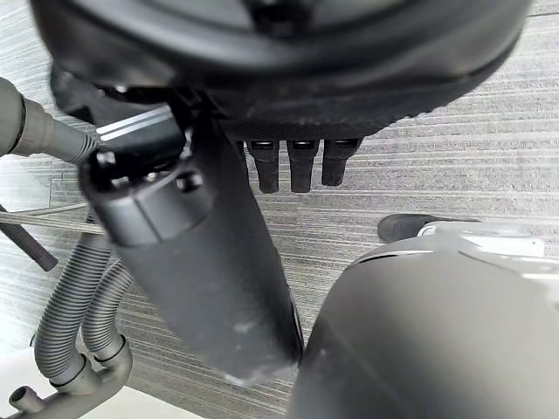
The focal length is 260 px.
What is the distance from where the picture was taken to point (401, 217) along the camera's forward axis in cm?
57.2

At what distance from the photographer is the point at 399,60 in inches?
1.82

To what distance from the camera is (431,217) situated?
0.549 m

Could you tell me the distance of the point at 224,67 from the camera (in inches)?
1.77

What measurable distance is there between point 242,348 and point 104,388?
0.520 metres

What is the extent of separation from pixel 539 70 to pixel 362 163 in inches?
14.24

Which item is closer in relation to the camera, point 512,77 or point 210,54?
point 210,54

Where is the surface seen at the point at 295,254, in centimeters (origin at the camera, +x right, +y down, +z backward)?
(3.0, 10.5, -65.7)

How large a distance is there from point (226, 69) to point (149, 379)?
0.982 m

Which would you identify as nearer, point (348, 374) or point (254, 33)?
point (254, 33)

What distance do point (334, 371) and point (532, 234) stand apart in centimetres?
61.0

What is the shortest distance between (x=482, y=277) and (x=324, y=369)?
0.282 ft

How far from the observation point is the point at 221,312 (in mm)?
63

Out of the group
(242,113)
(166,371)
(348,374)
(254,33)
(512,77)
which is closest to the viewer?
(254,33)

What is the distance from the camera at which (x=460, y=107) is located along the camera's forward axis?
1.757 feet

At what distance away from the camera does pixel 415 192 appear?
564 mm

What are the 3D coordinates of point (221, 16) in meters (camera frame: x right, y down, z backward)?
(-0.009, -0.029, -0.040)

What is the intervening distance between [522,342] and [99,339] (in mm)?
521

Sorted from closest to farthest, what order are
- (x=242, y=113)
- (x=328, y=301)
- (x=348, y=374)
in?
(x=242, y=113) < (x=348, y=374) < (x=328, y=301)

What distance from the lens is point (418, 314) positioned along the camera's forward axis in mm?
102

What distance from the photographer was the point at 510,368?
0.296 ft

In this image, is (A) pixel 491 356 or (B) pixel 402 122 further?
(B) pixel 402 122

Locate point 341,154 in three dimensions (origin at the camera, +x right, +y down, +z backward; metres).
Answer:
(0.028, -0.028, -0.126)
